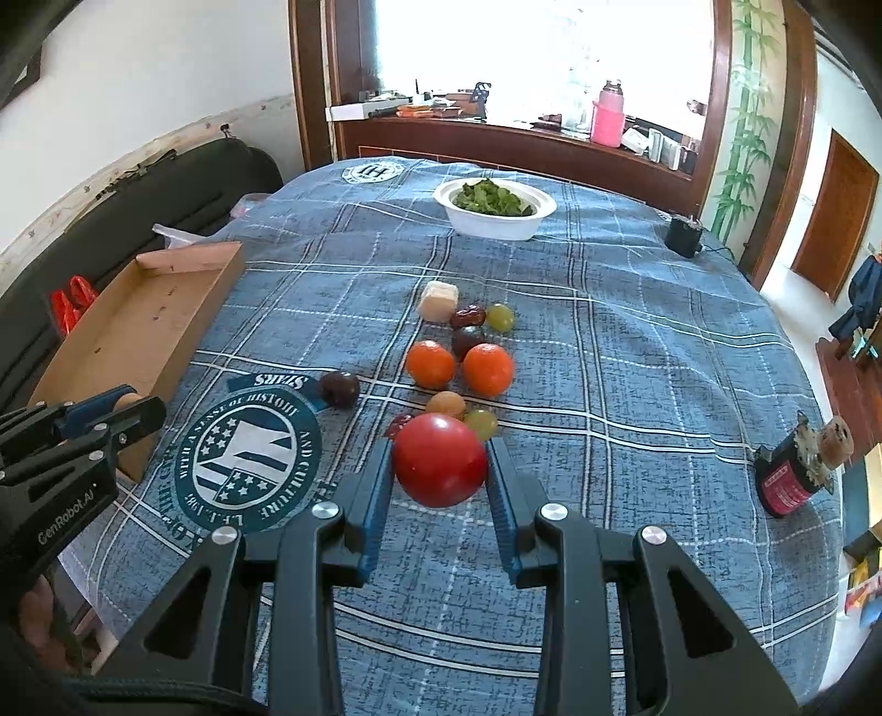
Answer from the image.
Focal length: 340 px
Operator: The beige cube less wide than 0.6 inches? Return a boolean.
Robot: false
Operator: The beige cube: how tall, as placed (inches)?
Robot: 1.0
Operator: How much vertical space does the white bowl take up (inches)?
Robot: 1.8
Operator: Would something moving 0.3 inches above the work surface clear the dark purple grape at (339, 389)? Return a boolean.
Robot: false
